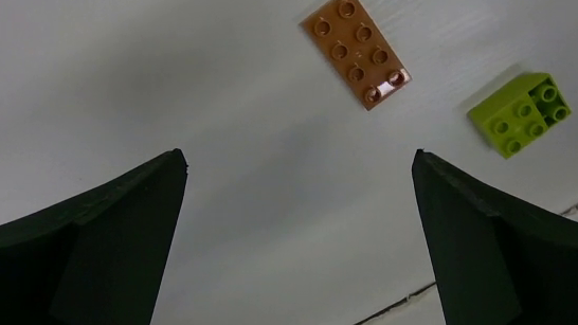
If the image is cropped to the columns between its left edge and the lime green lego near (519, 114)'s center, is the orange-brown lego near (355, 48)'s center inside the crop?

yes

Tracing a straight line with your finger from the lime green lego near (519, 114) toward the orange-brown lego near (355, 48), do you move right or left?

left

